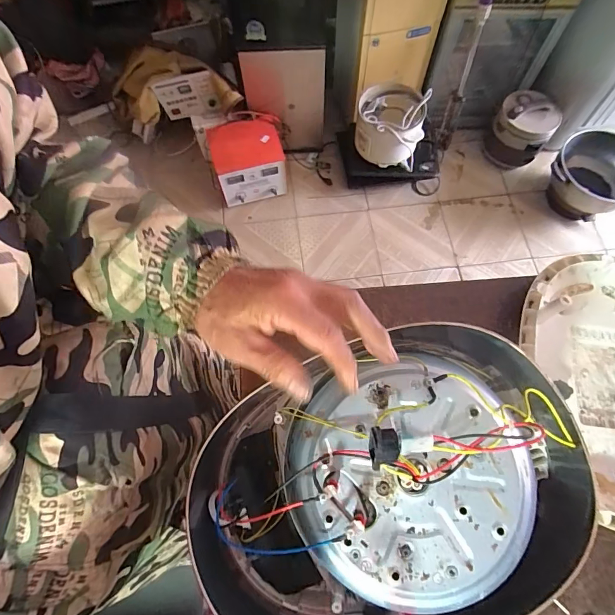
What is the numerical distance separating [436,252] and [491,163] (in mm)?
424

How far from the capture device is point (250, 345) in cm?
26.6

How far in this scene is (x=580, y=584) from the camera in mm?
448

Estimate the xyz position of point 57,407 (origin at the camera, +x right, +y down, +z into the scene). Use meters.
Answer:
(-0.197, 0.079, 0.302)

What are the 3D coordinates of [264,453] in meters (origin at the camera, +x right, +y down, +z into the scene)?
(-0.050, 0.171, 0.450)

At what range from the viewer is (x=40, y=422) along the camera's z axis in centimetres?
29.7

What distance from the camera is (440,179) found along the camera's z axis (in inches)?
57.44

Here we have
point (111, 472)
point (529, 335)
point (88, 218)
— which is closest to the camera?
point (88, 218)

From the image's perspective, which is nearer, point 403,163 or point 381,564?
point 381,564

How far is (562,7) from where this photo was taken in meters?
1.12

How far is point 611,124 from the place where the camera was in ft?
4.67

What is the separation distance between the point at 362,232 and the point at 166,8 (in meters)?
1.01

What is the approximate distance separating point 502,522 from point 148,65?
1.47 meters

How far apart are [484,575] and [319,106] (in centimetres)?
134.4

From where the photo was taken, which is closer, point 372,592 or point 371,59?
point 372,592

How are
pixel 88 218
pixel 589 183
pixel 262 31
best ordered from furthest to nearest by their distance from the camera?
pixel 589 183 > pixel 262 31 > pixel 88 218

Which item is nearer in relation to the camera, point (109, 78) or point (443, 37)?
point (443, 37)

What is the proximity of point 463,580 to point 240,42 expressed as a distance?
160.1 cm

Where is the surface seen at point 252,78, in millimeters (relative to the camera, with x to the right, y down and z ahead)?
(-174, -726, 1217)

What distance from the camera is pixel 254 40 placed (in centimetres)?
109.2

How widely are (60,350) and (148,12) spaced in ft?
4.68

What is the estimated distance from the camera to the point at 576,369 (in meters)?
0.52

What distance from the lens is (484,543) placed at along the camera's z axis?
1.006 ft
